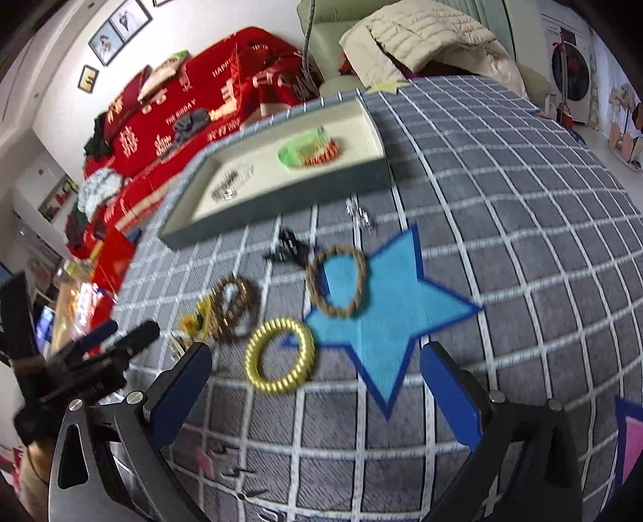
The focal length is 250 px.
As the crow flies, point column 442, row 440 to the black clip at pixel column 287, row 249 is 174 millimeters.
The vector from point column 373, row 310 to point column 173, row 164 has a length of 1414 millimeters.
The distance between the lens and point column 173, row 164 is 1117 millimeters.
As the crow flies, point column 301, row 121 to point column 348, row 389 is 381 millimeters.
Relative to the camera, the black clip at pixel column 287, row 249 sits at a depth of 198 millimeters.
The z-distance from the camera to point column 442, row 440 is 99 millimeters.
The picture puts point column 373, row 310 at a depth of 159 millimeters.
